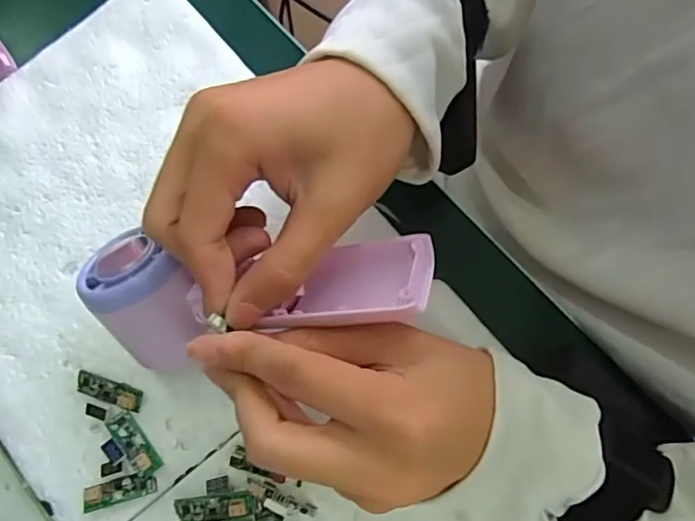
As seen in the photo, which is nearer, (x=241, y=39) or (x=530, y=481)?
(x=530, y=481)

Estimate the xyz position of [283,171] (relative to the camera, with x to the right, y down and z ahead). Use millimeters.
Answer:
(-26, -33, 214)

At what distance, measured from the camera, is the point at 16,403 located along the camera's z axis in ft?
0.938

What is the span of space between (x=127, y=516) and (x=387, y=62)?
258 mm

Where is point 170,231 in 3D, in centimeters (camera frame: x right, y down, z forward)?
(-7.1, -1.1, 21.4)

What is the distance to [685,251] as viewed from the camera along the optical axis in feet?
0.846

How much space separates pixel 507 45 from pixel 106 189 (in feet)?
0.801

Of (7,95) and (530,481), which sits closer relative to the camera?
(530,481)

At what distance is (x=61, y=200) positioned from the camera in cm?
32.6

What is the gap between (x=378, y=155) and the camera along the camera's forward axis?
22.7 cm

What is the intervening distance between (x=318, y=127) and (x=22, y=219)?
0.220 m

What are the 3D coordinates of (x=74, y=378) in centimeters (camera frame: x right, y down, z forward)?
(-15.7, 6.7, 29.4)

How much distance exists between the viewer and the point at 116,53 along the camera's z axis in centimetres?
35.6

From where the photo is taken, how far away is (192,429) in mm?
290

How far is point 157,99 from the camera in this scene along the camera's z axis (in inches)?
13.72

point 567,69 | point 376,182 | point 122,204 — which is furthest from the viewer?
point 122,204

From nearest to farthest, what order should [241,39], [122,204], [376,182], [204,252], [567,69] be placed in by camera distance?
[204,252] < [376,182] < [567,69] < [122,204] < [241,39]

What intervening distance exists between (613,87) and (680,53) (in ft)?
0.102

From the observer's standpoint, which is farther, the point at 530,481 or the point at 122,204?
the point at 122,204

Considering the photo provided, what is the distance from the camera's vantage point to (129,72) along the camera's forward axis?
0.352 m

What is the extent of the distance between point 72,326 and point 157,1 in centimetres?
21.8

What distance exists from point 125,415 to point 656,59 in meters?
0.300

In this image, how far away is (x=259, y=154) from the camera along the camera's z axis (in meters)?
0.203
